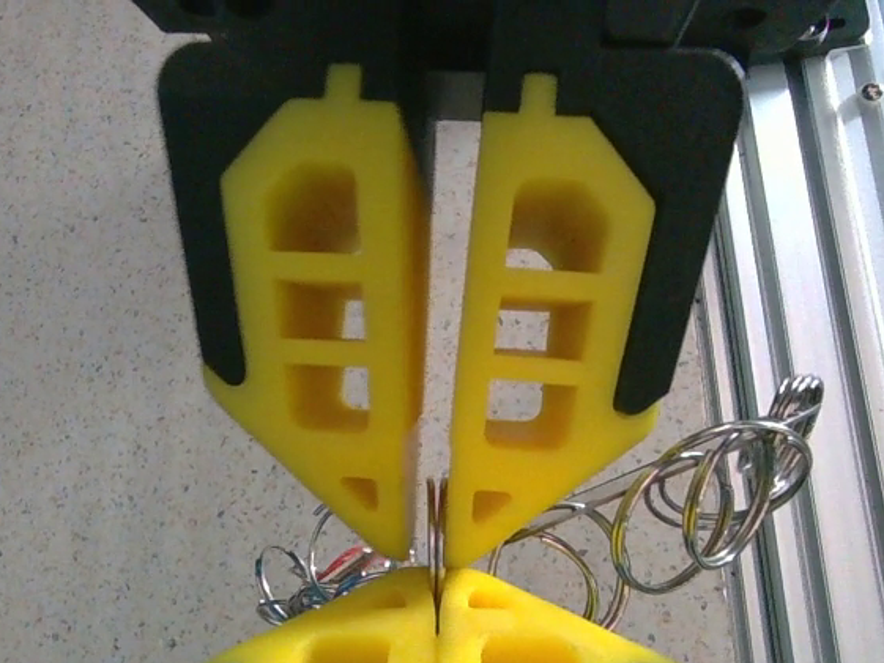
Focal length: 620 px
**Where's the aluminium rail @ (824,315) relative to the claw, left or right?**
My answer: right.

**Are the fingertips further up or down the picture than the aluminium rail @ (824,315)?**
The fingertips are further down in the picture.

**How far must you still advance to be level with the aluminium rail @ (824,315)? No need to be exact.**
Something like 21 centimetres.

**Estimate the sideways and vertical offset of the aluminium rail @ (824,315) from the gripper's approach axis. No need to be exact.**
The gripper should go 19 centimetres right and 4 centimetres down.

